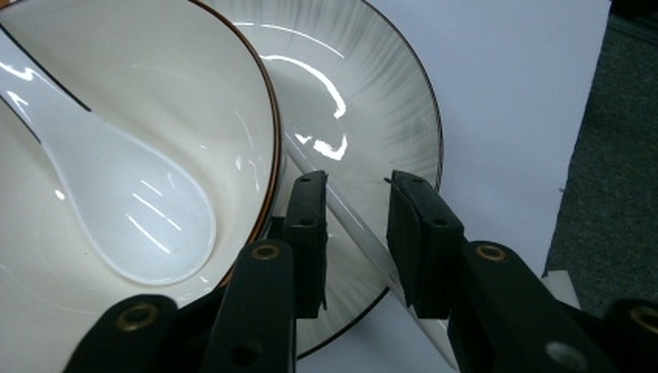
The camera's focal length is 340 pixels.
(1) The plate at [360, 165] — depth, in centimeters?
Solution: 15
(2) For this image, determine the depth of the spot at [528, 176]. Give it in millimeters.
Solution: 164
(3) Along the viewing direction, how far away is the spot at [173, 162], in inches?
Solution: 5
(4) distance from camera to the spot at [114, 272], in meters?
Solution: 0.13
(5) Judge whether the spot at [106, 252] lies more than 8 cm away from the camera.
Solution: yes
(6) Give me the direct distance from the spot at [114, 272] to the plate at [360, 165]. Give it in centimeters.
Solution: 11
